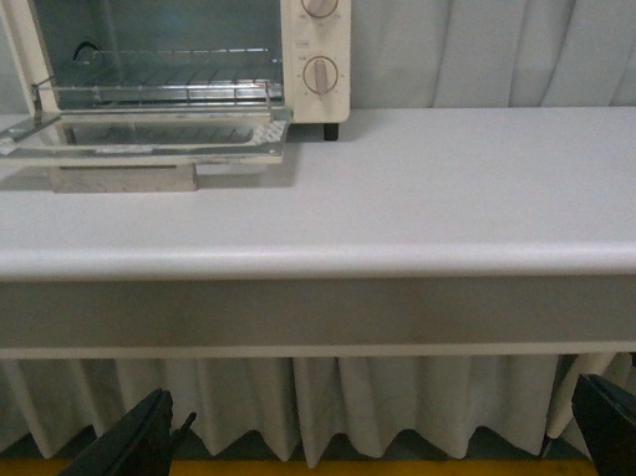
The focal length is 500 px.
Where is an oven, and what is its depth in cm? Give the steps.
Position in the image: (313, 44)
Edge pixels: (23, 83), (349, 83)
Apparent size = 349 - 23 = 326 px
True size: about 36.6 cm
Depth = focal length * true size / apparent size = 500 * 36.6 / 326 = 56.1 cm
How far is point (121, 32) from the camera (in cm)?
64.1
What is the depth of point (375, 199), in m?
0.43
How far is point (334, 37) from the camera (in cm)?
51.9
